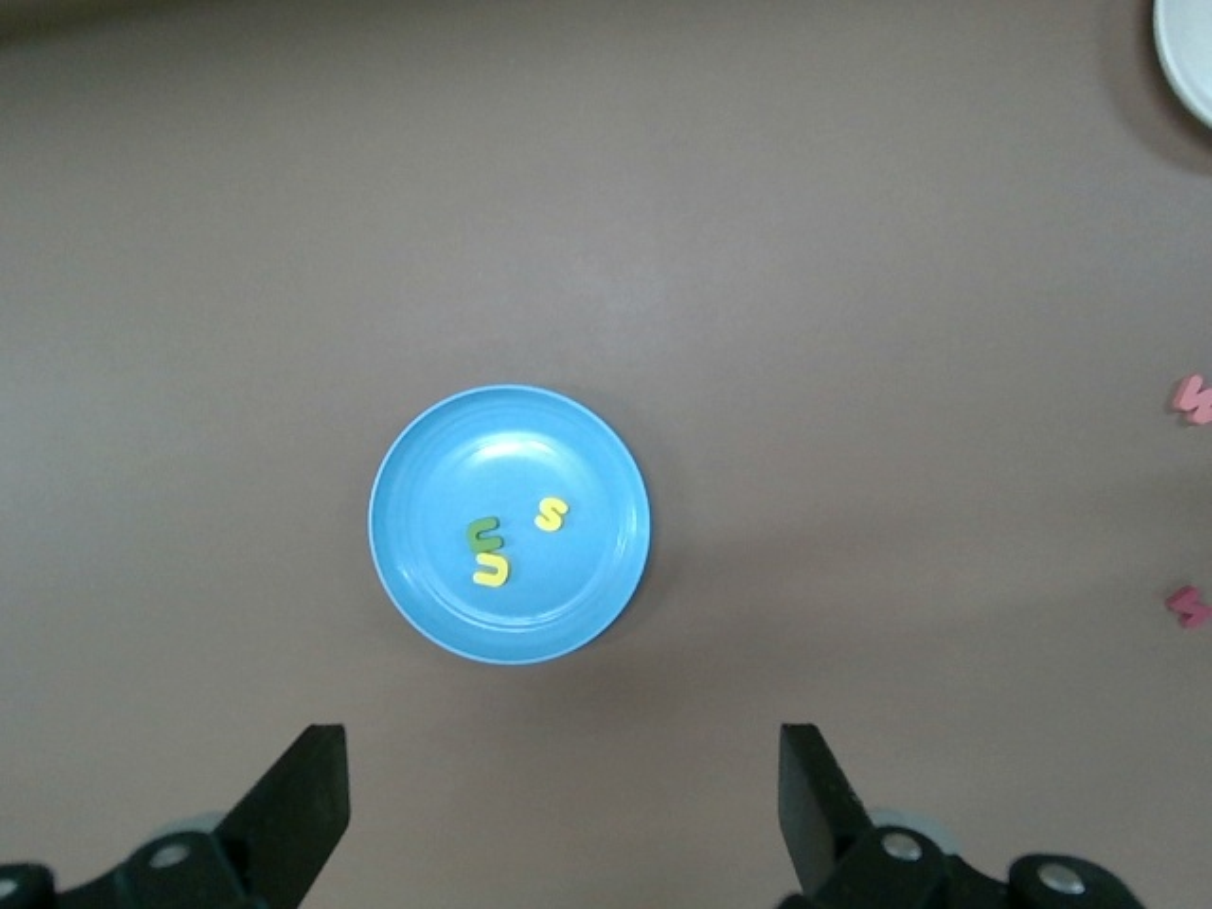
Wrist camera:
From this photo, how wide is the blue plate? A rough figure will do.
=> roughly 0.20 metres
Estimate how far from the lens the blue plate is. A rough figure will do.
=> It's about 0.53 metres away.
